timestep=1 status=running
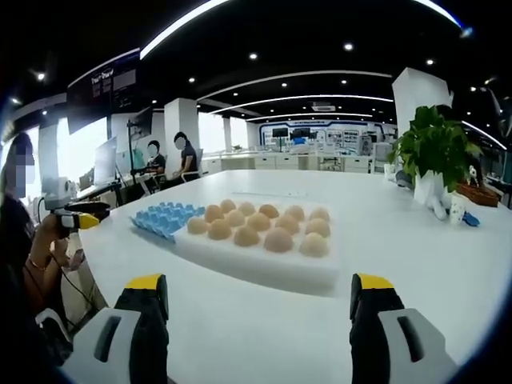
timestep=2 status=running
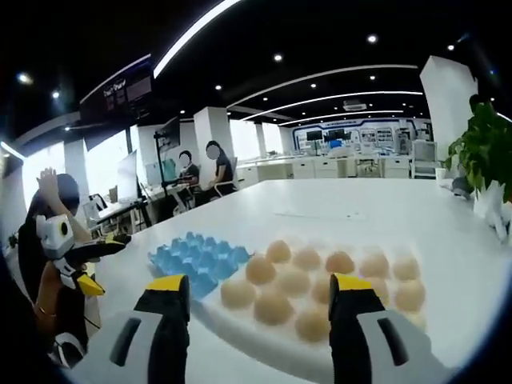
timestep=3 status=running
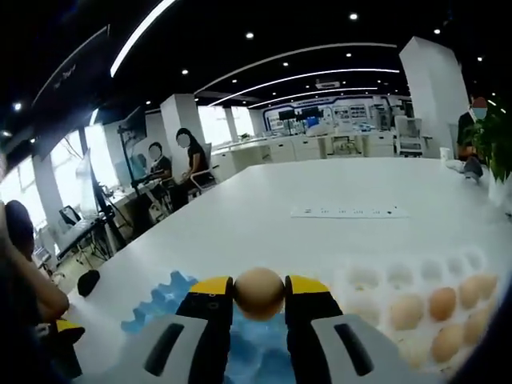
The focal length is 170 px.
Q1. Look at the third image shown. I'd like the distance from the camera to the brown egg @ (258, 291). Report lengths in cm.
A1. ~9.7cm

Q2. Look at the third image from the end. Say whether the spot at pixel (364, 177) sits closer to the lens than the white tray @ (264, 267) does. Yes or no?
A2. no

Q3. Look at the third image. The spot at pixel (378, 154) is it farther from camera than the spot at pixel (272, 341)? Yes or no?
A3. yes

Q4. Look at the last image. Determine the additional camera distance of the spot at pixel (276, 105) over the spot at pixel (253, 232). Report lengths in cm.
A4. ~557.4cm

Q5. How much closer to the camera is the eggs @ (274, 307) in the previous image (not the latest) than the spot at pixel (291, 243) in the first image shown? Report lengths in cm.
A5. 7.8cm

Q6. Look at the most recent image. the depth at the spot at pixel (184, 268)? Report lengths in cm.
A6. ~29.7cm

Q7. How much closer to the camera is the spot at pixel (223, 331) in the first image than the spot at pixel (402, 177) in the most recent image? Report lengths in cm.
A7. 30.8cm

